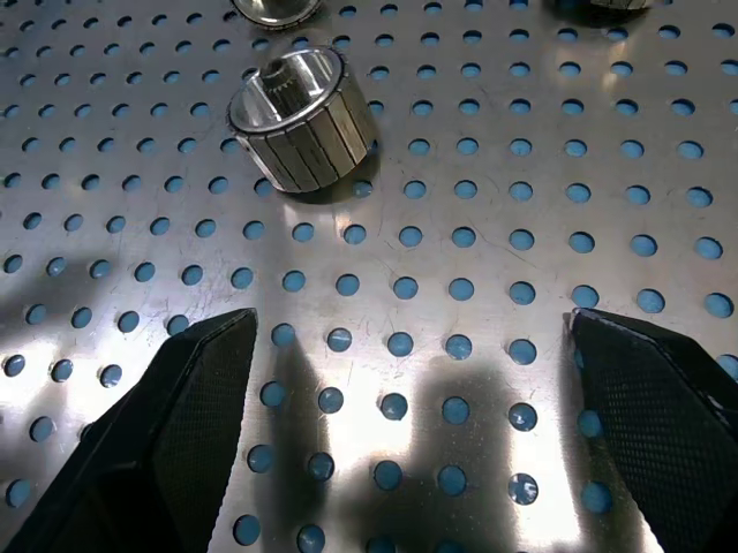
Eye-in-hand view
### Please work out how wide the roller is. Give it in centimetres.
I'd estimate 3 centimetres.

### How far away does the roller sit from the point where this was shot, in centimetres?
The camera is 11 centimetres from the roller.

